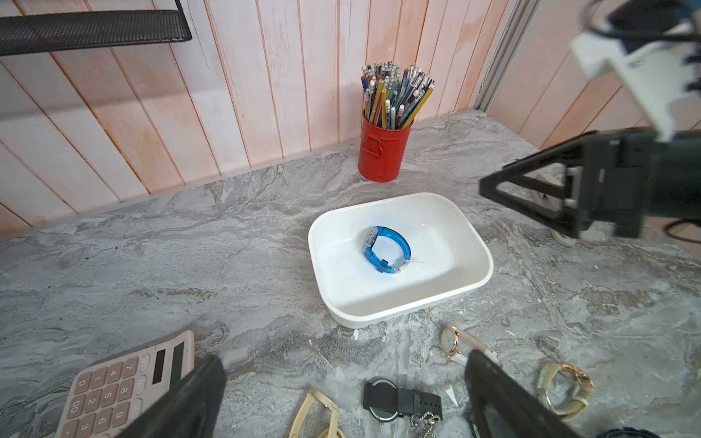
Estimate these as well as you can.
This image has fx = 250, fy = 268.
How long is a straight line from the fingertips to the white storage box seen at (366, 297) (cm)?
27.0 cm
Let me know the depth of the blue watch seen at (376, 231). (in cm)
38.6 cm
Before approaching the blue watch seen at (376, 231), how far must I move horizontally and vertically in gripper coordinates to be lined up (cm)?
right by 5.0 cm / down by 9.7 cm
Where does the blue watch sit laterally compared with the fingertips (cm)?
right by 5.0 cm
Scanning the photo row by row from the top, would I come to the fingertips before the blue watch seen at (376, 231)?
no
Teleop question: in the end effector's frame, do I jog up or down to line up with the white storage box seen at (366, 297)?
down
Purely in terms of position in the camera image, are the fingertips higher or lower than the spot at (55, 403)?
higher
